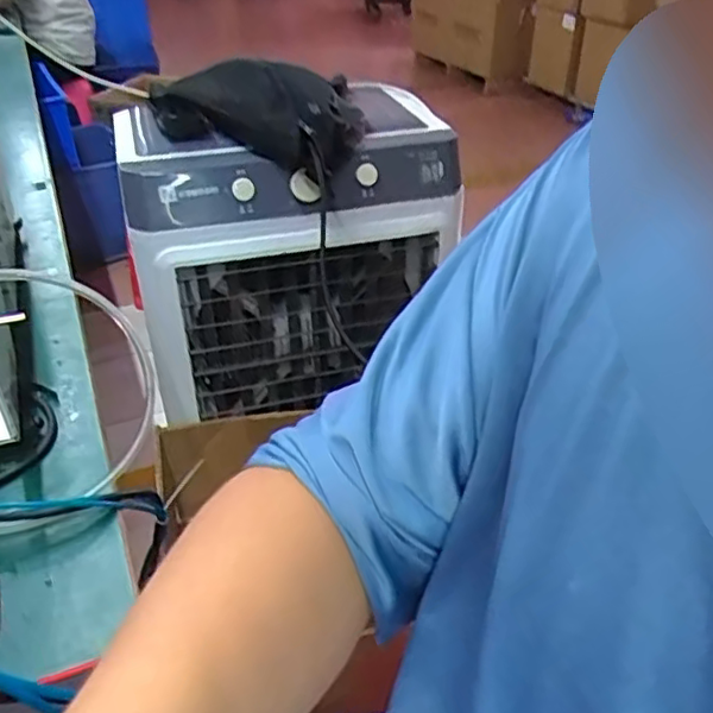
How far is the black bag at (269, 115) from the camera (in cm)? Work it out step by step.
Edge pixels: (151, 88), (360, 141)
Real size ≈ 25.8 cm
Size in pixels = √((360 - 151)² + (141 - 88)²) = 216 px
Focal length ≈ 720 px
Depth = focal length × real size / size in pixels = 720 × 25.8 / 216 = 86.0 cm
